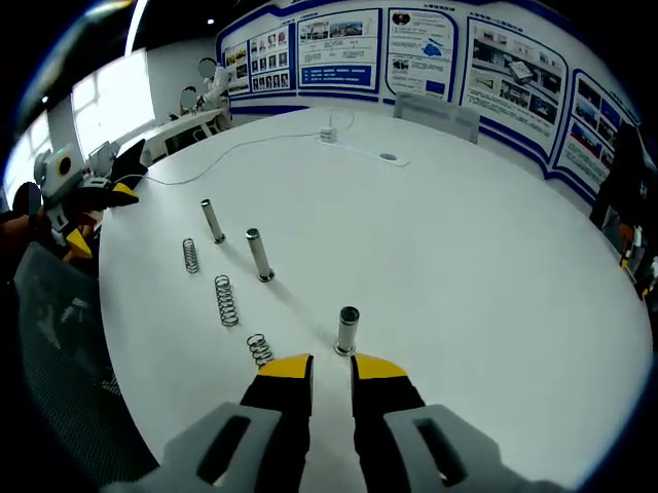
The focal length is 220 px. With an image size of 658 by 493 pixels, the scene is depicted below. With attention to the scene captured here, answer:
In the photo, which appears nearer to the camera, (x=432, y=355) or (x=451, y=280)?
(x=432, y=355)

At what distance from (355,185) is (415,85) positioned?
6.519 ft

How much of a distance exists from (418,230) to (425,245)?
0.095 ft

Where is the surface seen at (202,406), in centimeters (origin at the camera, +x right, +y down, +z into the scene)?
(-10.4, 12.1, 11.7)

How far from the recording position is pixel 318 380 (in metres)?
0.143

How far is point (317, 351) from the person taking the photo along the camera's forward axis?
0.524 feet

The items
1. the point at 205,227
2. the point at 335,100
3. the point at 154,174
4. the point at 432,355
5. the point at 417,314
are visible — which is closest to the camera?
the point at 432,355

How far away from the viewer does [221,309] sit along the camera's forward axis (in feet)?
0.579

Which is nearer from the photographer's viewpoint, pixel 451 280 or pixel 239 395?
pixel 239 395

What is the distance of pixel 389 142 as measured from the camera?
53.6cm

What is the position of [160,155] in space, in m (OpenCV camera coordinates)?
(-3.227, -1.841, 2.814)

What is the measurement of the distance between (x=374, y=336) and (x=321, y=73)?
2805 millimetres

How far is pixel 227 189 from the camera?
33.9cm

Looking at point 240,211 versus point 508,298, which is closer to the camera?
point 508,298

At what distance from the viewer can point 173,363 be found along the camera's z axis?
0.451 feet

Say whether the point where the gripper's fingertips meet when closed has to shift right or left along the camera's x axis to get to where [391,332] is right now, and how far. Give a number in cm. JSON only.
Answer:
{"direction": "right", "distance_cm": 4.5}

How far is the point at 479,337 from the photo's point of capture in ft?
0.529

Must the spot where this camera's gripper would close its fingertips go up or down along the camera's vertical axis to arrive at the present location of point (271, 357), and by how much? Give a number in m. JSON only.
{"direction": "down", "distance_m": 0.021}

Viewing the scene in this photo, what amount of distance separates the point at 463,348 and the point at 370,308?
0.096m

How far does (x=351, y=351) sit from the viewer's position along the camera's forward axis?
0.160 metres

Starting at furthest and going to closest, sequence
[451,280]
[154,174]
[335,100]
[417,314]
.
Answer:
[335,100] > [154,174] > [451,280] > [417,314]

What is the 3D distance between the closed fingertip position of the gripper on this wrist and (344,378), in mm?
38

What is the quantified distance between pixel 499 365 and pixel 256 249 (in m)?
0.247

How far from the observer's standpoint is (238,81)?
2.694m

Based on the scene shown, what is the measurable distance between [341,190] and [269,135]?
0.424m

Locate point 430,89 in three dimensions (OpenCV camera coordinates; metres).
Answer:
(0.888, -1.494, 1.415)

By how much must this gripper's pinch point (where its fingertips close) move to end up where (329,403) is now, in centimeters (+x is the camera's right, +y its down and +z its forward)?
(-0.6, 4.7, 0.5)
